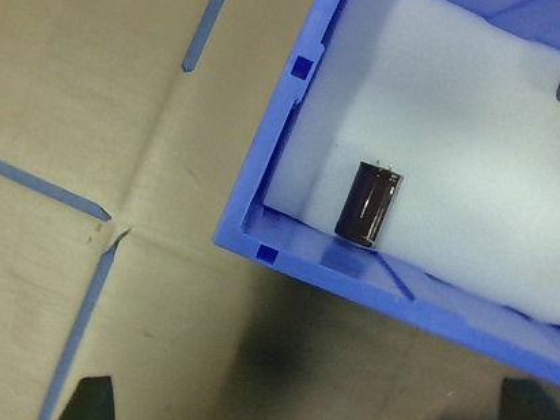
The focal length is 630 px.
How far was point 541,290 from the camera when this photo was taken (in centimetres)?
45.1

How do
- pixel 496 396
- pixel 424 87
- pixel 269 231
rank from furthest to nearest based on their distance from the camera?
pixel 496 396 > pixel 424 87 > pixel 269 231

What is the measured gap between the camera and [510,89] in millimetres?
434

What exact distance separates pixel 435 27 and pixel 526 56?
0.06m

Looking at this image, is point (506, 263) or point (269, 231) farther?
point (506, 263)

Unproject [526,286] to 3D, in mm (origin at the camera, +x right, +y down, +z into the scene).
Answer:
(171, 53, 451)

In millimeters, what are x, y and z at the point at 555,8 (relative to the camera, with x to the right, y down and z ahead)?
(157, -115, 366)

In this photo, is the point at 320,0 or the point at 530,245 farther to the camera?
the point at 530,245

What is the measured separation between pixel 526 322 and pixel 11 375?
1.249 ft

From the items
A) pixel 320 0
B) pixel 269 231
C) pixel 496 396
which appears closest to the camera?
pixel 320 0

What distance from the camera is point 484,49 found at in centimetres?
42.9

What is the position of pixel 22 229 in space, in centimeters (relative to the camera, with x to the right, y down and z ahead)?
(-19.5, 1.5, 46.7)

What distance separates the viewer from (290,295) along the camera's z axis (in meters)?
0.47

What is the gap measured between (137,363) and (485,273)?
0.27 metres

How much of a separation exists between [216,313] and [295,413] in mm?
98

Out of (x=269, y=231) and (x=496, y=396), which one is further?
(x=496, y=396)

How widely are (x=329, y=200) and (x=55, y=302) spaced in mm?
223

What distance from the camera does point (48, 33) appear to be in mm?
445

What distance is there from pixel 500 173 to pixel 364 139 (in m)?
0.10

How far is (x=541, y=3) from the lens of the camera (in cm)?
36.4

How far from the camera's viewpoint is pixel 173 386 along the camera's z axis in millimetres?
485

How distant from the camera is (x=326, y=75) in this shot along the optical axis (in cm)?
42.8

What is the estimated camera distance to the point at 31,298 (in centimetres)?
47.5
